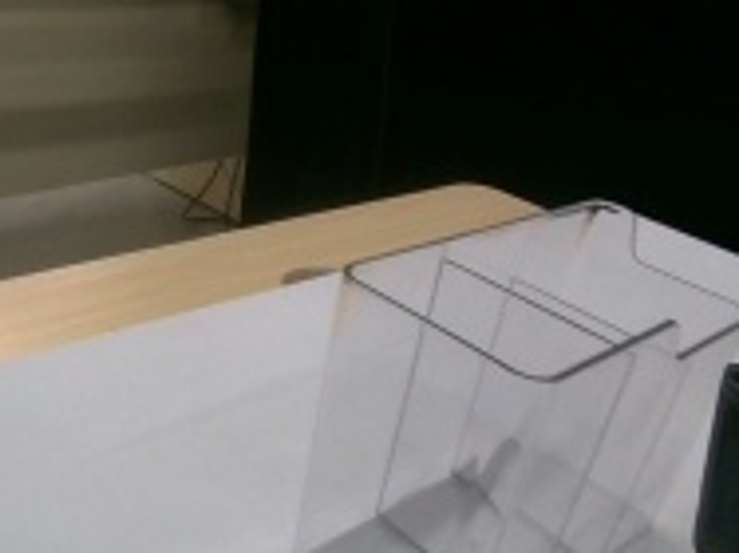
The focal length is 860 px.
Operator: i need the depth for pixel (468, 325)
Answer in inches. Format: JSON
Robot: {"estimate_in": 9.6}
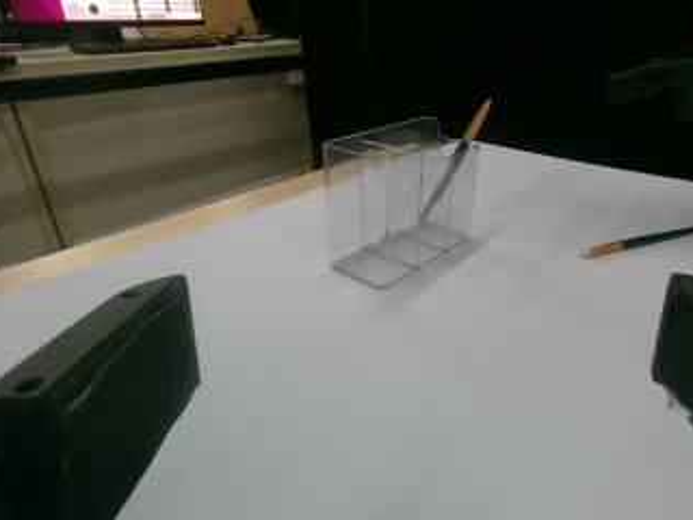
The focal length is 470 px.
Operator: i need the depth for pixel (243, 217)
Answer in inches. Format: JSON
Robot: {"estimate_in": 19.0}
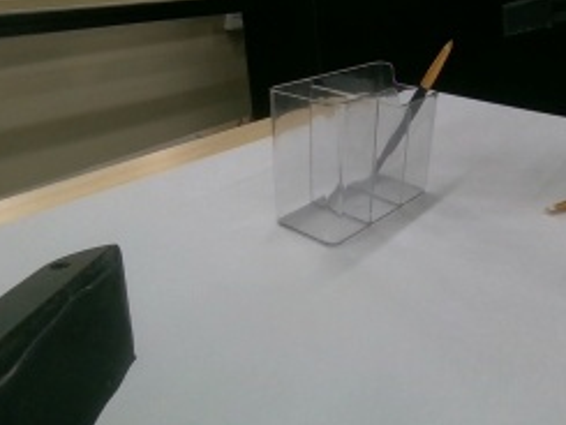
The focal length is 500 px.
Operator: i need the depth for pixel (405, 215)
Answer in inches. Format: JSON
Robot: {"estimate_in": 15.1}
